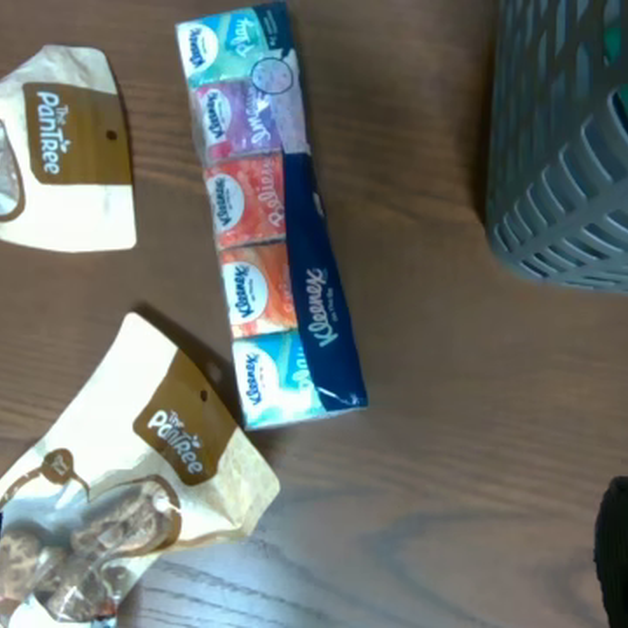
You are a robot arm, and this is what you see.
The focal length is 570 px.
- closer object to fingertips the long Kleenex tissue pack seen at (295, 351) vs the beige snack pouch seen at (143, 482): The long Kleenex tissue pack.
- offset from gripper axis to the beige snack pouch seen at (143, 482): Left 7.2 cm; down 17.1 cm.
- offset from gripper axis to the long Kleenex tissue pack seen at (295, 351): Right 1.9 cm; down 9.0 cm.
